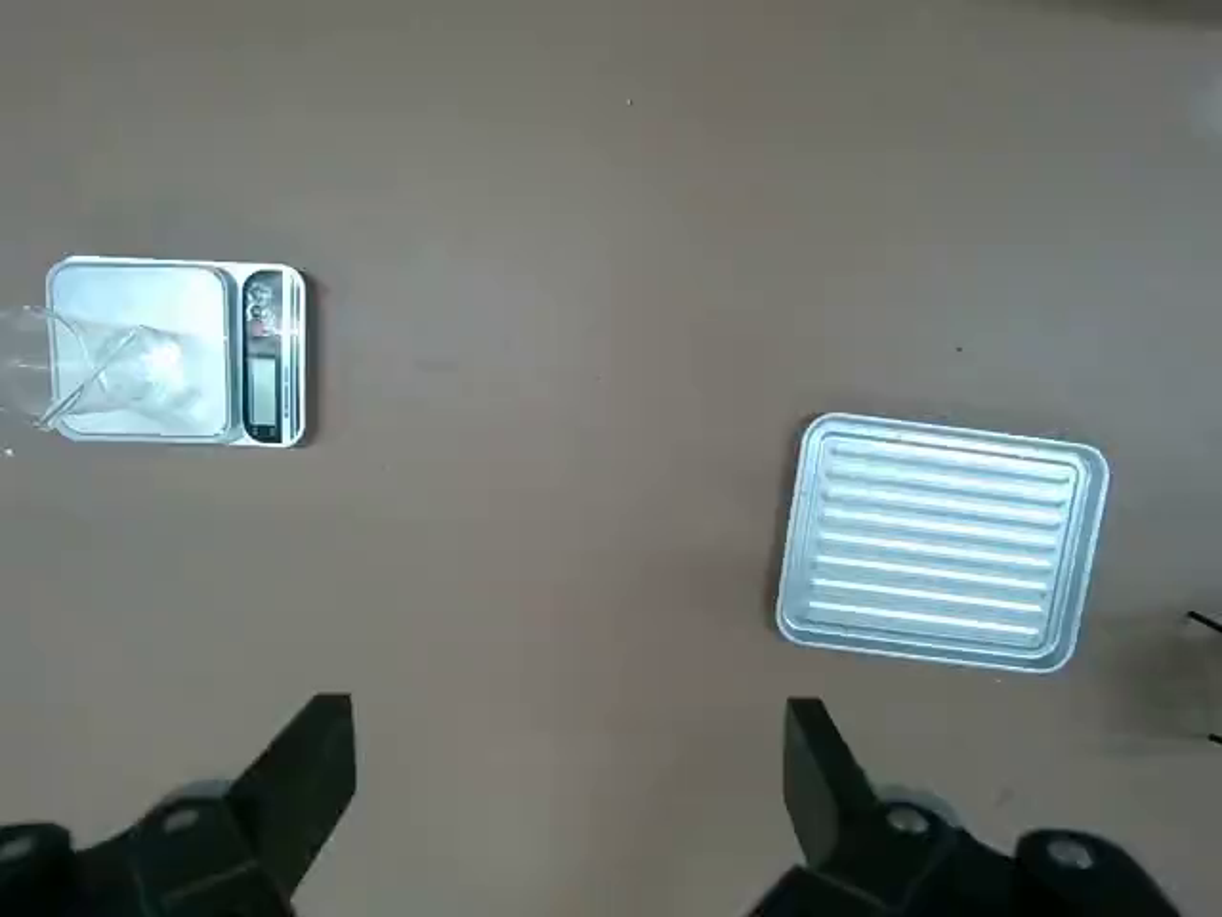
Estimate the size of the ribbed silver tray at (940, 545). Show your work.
True size: about 25.7 cm
Opposite edges: (789, 525), (1090, 562)
Apparent size = sqrt((1090 - 789)^2 + (562 - 525)^2) = 303 px
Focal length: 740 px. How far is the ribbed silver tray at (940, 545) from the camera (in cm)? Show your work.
Depth = focal length * true size / apparent size = 740 * 25.7 / 303 = 62.8 cm
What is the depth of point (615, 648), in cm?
64.7
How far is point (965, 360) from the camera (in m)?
0.612
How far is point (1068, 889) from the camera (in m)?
0.083
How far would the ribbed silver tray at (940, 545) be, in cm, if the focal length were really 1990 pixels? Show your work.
Depth = focal length * true size / apparent size = 1990 * 25.7 / 303 = 168.8 cm
